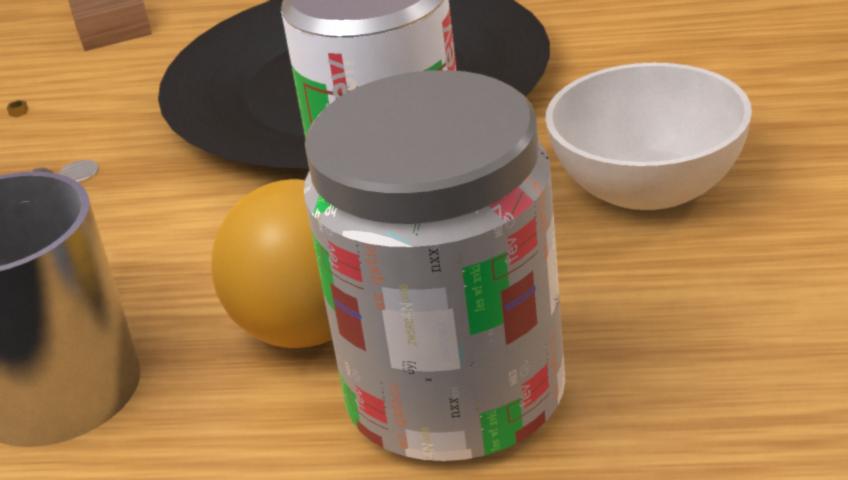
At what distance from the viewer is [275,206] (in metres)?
0.515

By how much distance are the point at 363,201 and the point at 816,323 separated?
203 millimetres

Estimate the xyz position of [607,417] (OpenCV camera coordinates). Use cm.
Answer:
(6.7, 6.5, 49.5)

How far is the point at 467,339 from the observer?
44.7 cm

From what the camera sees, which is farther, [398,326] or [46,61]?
[46,61]

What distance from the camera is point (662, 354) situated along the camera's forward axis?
0.520 meters

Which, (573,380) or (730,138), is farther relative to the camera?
(730,138)

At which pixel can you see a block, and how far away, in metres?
(109, 21), 0.794 metres

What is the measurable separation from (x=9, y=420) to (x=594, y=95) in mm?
296

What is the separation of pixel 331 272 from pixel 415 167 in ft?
0.169

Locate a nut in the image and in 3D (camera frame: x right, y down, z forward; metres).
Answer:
(17, 108), at (-0.221, -0.072, 0.738)

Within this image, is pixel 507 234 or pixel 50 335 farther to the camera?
pixel 50 335

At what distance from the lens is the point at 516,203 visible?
43.4 centimetres

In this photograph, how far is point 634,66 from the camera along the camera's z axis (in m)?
0.629

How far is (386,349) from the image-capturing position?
0.454m

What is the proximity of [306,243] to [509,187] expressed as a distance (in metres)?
0.107

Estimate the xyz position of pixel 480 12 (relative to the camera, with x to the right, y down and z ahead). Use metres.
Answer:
(0.031, -0.127, 0.755)

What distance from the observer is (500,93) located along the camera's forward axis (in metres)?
0.458

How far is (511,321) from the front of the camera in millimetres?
452
